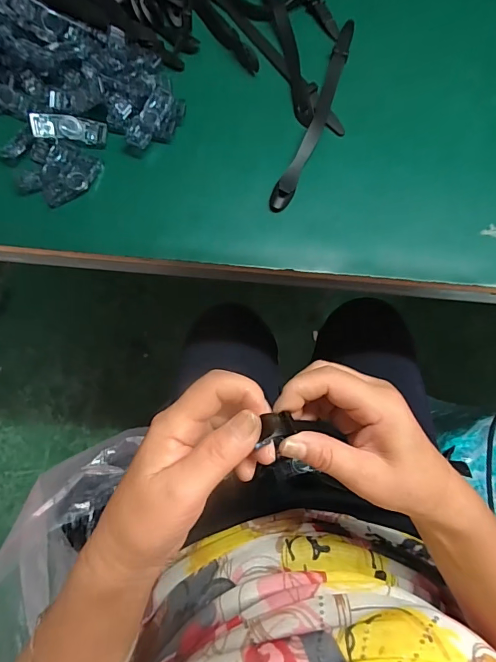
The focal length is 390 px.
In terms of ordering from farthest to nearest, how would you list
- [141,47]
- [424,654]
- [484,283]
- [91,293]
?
[91,293], [141,47], [484,283], [424,654]

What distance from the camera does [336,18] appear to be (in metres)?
0.40

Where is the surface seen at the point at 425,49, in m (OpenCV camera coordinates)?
(0.185, -0.293, 0.409)

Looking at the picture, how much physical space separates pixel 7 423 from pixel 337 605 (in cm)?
98.9

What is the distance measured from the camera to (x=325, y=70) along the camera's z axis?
383 mm

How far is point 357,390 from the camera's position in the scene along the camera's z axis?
9.00 inches

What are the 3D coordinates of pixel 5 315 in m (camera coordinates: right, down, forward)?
(-0.642, -0.042, 1.041)

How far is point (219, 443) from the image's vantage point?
20.0 cm

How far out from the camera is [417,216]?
0.35 metres

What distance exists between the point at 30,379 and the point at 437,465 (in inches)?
41.25

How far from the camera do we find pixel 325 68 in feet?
1.26

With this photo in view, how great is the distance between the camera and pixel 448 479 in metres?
0.23

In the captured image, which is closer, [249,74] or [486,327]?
[249,74]

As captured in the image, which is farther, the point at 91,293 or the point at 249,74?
the point at 91,293

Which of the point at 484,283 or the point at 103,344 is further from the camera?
the point at 103,344

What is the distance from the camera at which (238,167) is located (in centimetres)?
35.5

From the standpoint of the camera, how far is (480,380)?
1.13 meters

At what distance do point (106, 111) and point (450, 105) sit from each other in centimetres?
32.8

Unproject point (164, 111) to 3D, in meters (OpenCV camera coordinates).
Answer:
(-0.075, -0.198, 0.354)

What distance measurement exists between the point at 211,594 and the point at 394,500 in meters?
0.19

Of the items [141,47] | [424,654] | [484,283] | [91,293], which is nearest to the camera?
[424,654]

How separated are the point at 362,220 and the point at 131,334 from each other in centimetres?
82.8

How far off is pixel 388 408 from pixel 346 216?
0.19m
